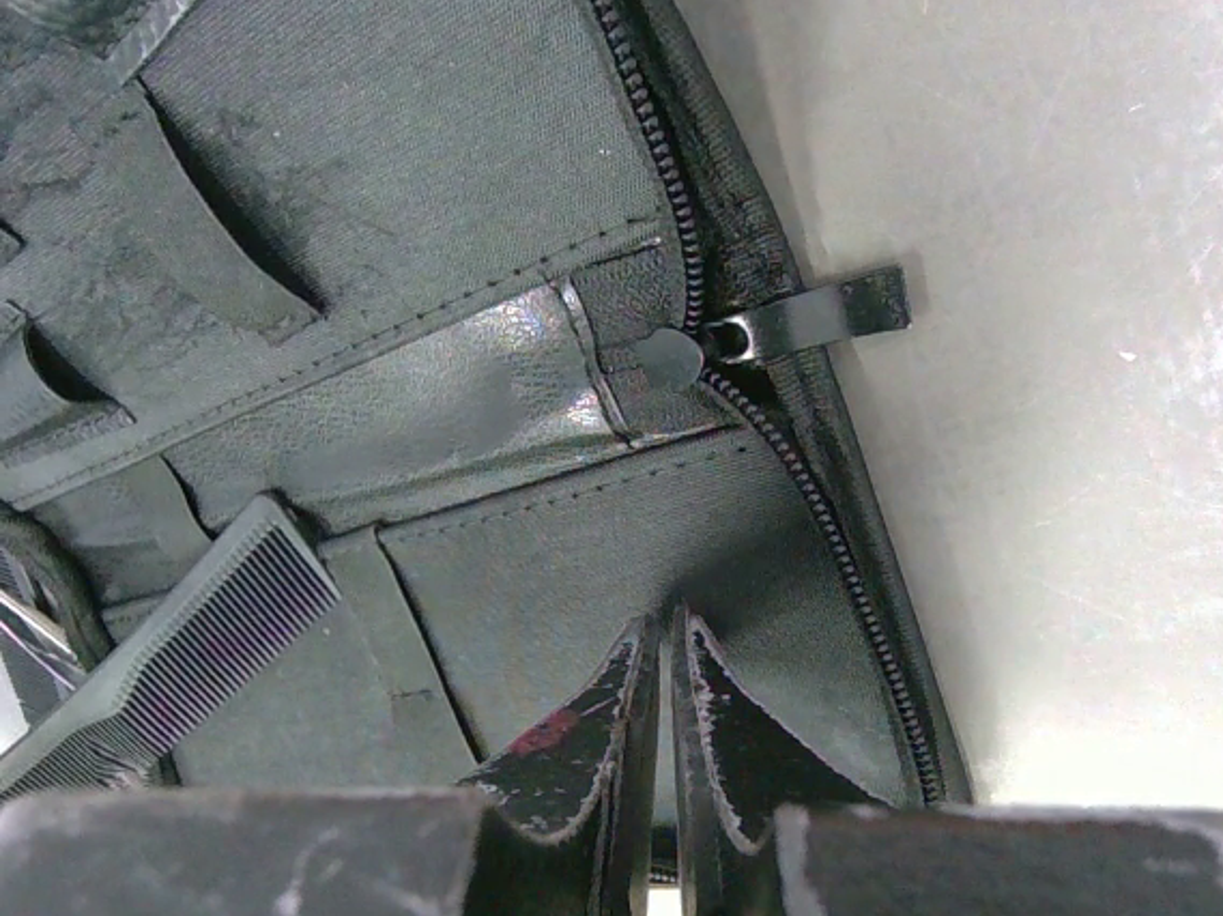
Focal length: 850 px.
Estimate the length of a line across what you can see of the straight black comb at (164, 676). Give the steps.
Actual size ~ 2.8 cm
Endpoints: (126, 639), (206, 718)
Size in pixels = sqrt((206 - 126)**2 + (718 - 639)**2) = 112 px
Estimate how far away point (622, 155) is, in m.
0.118
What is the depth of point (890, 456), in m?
0.130
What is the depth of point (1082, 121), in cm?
10.3
